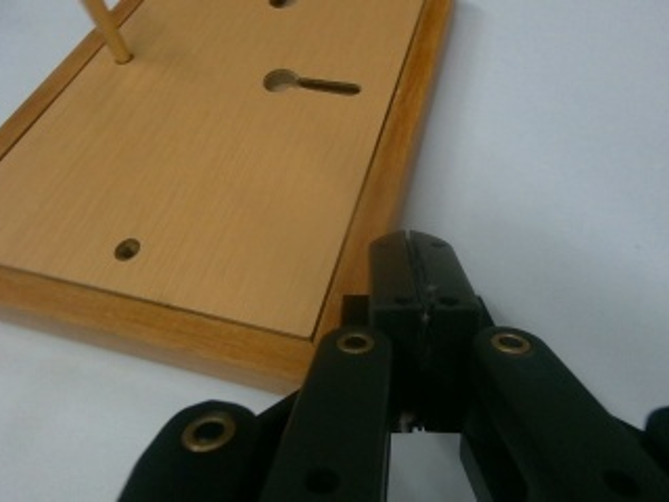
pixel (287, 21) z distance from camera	16.4 centimetres
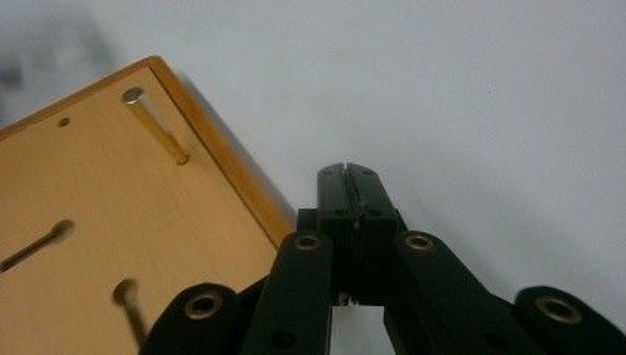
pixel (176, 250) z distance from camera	12.1 centimetres
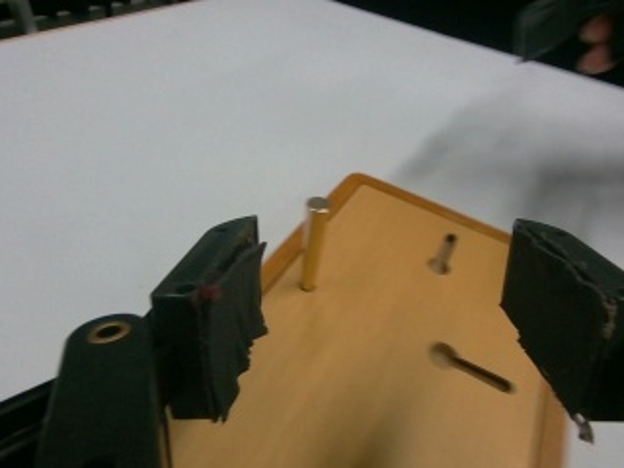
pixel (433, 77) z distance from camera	39.8 centimetres
